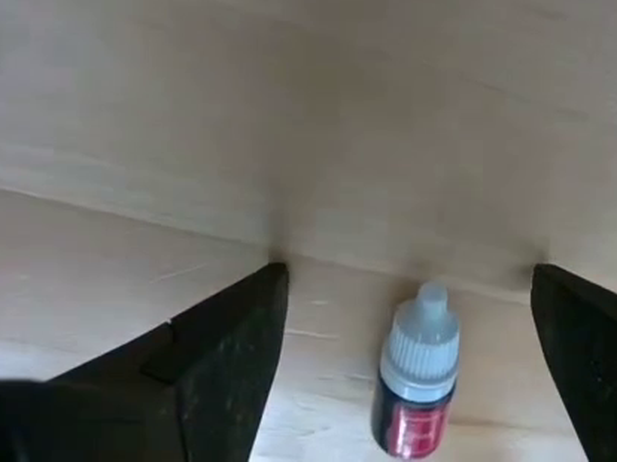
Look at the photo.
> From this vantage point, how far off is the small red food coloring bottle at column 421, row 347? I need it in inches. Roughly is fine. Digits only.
4
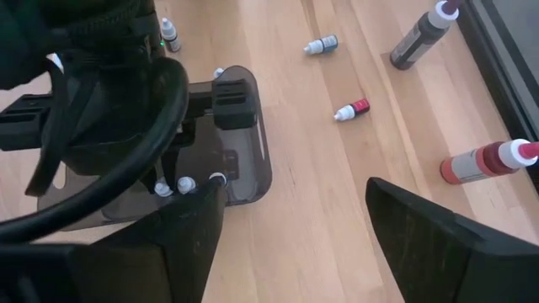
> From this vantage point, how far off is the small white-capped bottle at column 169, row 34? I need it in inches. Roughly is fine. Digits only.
13
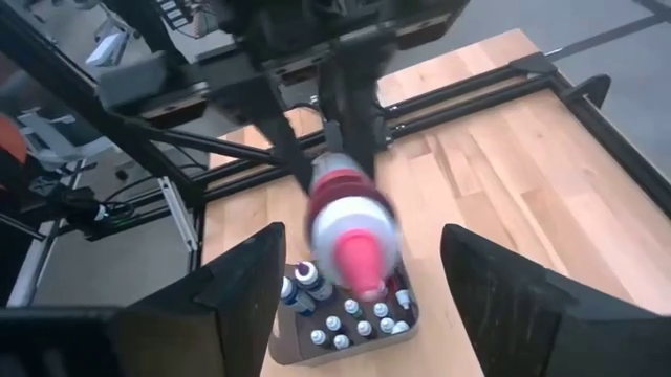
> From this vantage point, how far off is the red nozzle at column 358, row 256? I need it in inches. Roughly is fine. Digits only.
4
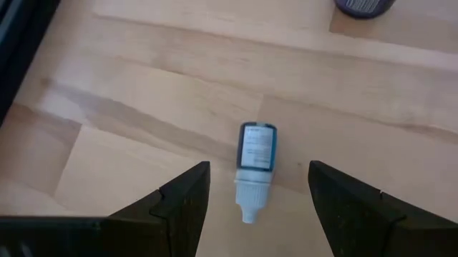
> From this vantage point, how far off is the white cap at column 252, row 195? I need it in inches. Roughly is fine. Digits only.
4
